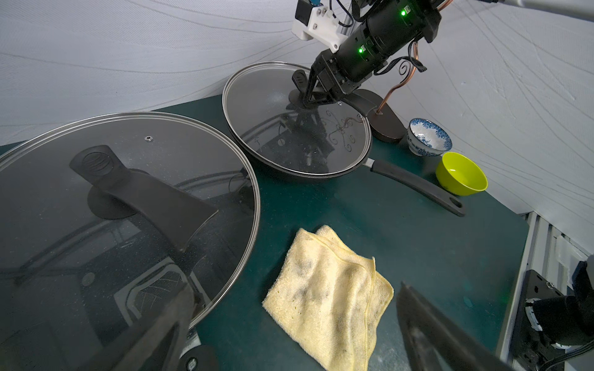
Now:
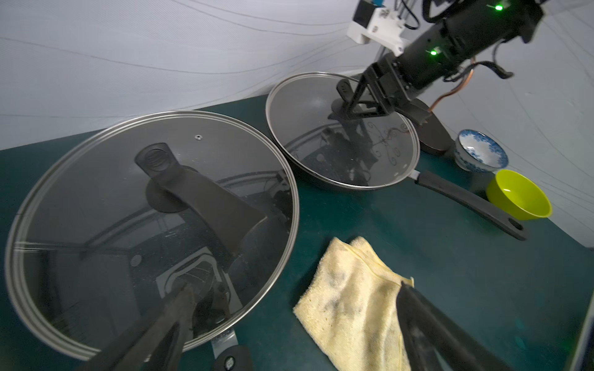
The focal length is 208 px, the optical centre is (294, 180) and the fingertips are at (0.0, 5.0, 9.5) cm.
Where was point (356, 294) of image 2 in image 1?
[323, 279]
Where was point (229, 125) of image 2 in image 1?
[180, 124]
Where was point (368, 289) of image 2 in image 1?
[334, 274]
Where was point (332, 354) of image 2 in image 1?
[302, 340]
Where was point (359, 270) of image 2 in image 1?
[325, 256]
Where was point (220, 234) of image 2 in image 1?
[168, 233]
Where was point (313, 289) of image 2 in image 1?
[281, 280]
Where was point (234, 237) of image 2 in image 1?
[184, 235]
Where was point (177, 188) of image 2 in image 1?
[121, 191]
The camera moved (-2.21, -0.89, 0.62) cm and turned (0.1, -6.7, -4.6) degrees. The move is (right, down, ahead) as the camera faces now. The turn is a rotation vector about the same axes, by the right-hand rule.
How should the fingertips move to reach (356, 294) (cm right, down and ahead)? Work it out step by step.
In image 1: (323, 279)
Lens distortion: small
Without the rotation = (323, 279) rotated by (-0.1, 6.7, 4.6) degrees = (340, 285)
Shift in x = 340 - 356 = -16 px
Pixels from centre = 340 - 294 = 46 px
Depth = (focal length · move right - pixels from centre · move ahead) / shift = (208 · (-2.21) - 46 · 0.62) / (-16) = (-459.68 - 28.52) / (-16) = -488.2 / (-16) = 30.5 cm
Right of the camera ≈ 9.1 cm
Down from the camera ≈ 15.6 cm
Offset = (right, down, depth) - fingertips = (9.1, 15.6, 30.5) - (0.0, 5.0, 9.5) = (9.1, 10.6, 21.0) cm
Would the fingertips close on that exact spot? no
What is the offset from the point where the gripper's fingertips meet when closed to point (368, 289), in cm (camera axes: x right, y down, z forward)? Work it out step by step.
In image 1: (334, 274)
Lens distortion: small
Without the rotation = (334, 274) rotated by (-0.1, 6.7, 4.6) degrees = (352, 281)
Shift in x = 352 - 368 = -16 px
Pixels from centre = 352 - 294 = 58 px
Depth = (focal length · move right - pixels from centre · move ahead) / shift = (208 · (-2.21) - 58 · 0.62) / (-16) = (-459.68 - 35.96) / (-16) = -495.64 / (-16) = 31.0 cm
Right of the camera ≈ 11.0 cm
Down from the camera ≈ 15.3 cm
Offset = (right, down, depth) - fingertips = (11.0, 15.3, 31.0) - (0.0, 5.0, 9.5) = (11.0, 10.3, 21.5) cm
Would the fingertips close on that exact spot? no
